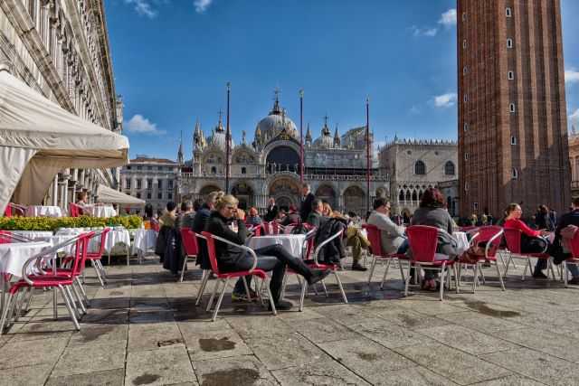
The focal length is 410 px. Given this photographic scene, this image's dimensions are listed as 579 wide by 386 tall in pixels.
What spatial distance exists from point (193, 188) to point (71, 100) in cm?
3654

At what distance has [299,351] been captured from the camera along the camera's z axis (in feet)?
10.5

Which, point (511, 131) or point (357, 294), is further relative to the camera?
point (511, 131)

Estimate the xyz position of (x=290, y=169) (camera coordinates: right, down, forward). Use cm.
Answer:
(19, -324, 5612)

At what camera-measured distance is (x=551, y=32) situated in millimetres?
29719

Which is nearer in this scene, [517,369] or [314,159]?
[517,369]

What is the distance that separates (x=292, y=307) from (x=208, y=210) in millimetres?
2052

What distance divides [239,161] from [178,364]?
53.1 meters

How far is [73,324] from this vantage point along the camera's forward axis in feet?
13.1

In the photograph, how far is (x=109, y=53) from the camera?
33188 millimetres

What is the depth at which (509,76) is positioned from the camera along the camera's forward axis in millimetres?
28797

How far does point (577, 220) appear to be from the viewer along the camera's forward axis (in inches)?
252

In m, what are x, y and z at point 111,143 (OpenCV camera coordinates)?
(-2.76, -0.77, 6.32)

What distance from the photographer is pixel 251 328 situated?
12.7 feet

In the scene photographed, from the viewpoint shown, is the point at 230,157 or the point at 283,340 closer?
the point at 283,340

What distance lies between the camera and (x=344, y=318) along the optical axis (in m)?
4.22

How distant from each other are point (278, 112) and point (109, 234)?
5648cm

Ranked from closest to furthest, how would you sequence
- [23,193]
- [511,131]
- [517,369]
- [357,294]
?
[517,369] → [357,294] → [23,193] → [511,131]

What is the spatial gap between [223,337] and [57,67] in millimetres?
14040

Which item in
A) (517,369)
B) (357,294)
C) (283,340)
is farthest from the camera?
(357,294)

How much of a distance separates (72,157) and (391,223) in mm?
7390

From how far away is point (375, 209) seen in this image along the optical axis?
638 centimetres

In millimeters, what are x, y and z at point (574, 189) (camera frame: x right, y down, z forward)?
(26259, -333, 37531)
